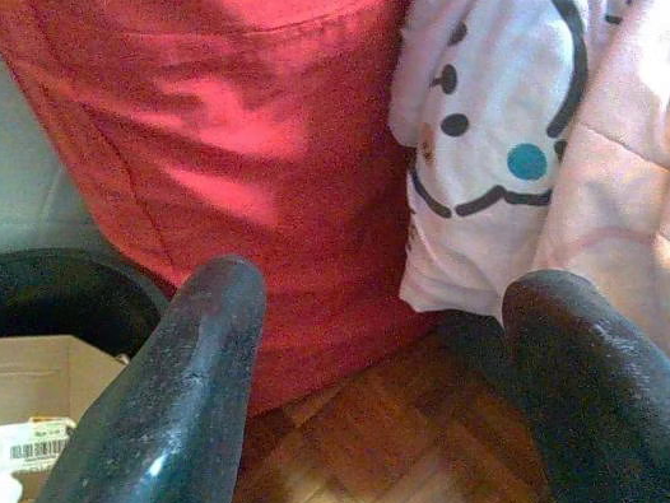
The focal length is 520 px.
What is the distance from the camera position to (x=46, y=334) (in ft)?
1.658

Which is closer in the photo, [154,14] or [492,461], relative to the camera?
[154,14]

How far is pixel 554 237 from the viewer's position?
344 mm

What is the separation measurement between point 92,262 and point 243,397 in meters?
0.420

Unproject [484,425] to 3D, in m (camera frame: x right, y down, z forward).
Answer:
(0.184, 0.215, 0.622)

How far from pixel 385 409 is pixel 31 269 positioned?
1.387 ft

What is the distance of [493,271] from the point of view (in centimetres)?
41.4

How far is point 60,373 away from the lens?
50.7cm

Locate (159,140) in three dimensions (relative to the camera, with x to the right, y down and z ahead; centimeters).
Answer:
(-11.3, -7.1, 33.7)

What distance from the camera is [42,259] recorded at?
1.537 ft

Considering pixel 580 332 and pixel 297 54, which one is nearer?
pixel 580 332

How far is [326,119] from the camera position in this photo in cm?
41.5

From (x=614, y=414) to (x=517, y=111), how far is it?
0.326m

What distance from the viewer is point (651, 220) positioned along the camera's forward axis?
296 millimetres

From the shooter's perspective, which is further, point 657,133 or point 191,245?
point 191,245

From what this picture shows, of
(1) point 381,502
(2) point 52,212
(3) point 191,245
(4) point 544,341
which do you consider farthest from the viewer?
(1) point 381,502

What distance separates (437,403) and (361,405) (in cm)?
9.7

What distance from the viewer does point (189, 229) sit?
1.340 ft

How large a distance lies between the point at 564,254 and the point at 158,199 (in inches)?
11.29

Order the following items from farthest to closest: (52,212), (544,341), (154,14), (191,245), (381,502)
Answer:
1. (381,502)
2. (52,212)
3. (191,245)
4. (154,14)
5. (544,341)

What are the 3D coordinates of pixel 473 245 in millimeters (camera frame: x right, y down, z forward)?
(111, -5, 412)

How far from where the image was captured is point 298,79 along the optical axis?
1.196 ft

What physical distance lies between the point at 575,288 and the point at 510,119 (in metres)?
0.302
